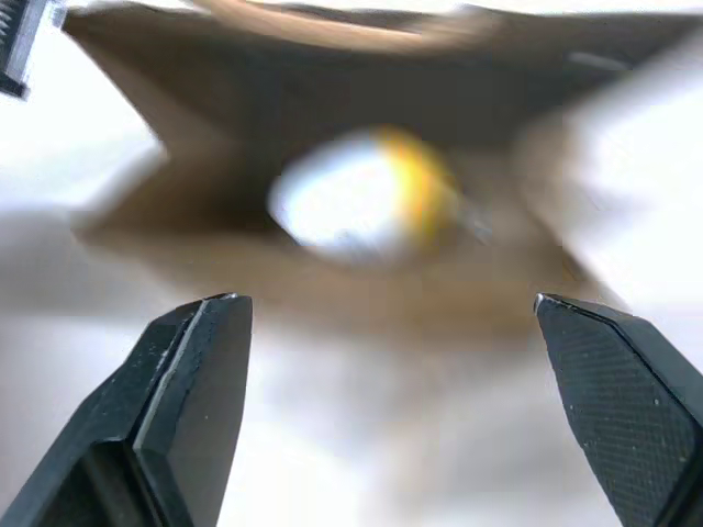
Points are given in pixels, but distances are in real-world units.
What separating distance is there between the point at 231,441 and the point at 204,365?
0.069 feet

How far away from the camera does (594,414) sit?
0.257ft

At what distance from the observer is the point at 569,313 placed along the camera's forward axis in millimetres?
87

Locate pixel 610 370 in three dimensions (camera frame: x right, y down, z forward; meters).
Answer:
(0.045, 0.018, 0.073)

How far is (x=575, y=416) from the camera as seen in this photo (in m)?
0.086

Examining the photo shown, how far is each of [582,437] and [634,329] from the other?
26 mm

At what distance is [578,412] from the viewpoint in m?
0.085

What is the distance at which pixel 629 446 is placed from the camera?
0.224 feet

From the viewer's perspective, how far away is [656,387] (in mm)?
62

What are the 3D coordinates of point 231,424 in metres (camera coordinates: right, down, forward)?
(-0.021, 0.030, 0.080)

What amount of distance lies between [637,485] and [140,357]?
7.9 centimetres

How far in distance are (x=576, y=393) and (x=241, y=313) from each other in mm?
69

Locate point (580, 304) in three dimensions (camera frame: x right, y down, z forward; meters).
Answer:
(0.047, 0.008, 0.085)

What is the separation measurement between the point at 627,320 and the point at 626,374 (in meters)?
0.011

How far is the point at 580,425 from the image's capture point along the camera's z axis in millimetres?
84

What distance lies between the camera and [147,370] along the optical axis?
0.062 meters

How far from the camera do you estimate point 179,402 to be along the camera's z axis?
0.059m
